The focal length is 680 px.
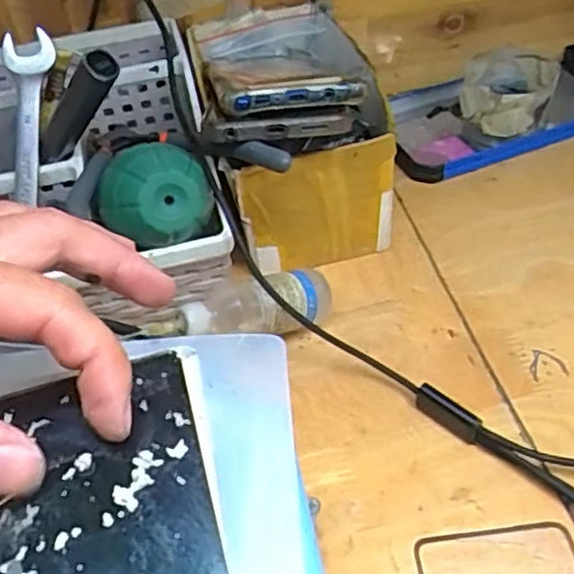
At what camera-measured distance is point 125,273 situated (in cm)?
25.1

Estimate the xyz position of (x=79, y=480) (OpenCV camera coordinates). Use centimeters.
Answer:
(-6.1, 5.7, 20.3)

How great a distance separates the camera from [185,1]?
1.560 ft

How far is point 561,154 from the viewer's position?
1.606ft

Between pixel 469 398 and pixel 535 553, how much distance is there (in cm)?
8.1

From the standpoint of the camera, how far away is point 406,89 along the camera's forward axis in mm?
558

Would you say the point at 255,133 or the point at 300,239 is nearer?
the point at 255,133

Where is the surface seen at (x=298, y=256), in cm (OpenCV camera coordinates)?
(0.7, -1.9, 43.1)

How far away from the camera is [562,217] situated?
1.472ft

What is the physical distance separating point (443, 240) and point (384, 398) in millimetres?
126

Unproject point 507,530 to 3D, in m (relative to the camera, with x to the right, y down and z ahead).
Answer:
(0.101, 0.111, 0.318)

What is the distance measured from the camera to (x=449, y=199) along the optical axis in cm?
47.6

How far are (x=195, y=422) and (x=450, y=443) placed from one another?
18.2 centimetres

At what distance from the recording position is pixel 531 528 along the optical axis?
317 millimetres

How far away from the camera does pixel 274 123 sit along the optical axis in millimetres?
345

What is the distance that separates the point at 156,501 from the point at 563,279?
30.8 cm

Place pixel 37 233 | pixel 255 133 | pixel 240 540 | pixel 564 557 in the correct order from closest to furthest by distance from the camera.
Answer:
1. pixel 240 540
2. pixel 37 233
3. pixel 564 557
4. pixel 255 133

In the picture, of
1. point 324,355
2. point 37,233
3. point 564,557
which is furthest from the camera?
point 324,355

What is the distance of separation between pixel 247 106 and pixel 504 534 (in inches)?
9.60

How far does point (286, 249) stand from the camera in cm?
42.5

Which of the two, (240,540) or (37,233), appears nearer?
(240,540)

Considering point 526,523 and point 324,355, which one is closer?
point 526,523

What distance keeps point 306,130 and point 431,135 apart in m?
0.208
